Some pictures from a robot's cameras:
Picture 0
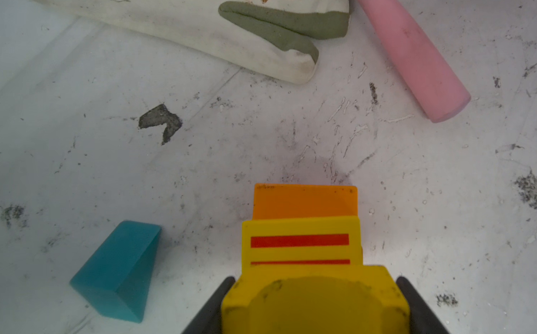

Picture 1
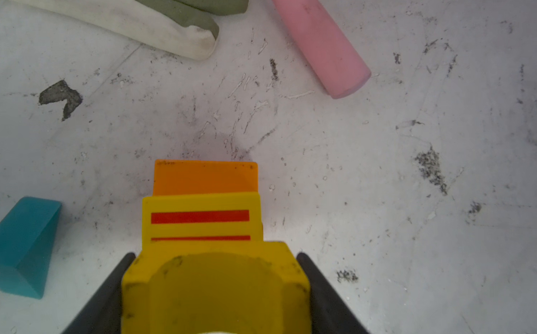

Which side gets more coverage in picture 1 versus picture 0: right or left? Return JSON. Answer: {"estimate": "right"}
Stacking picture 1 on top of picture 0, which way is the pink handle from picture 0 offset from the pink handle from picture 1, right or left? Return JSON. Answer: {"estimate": "right"}
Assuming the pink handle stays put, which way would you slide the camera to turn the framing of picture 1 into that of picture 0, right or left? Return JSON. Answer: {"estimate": "left"}
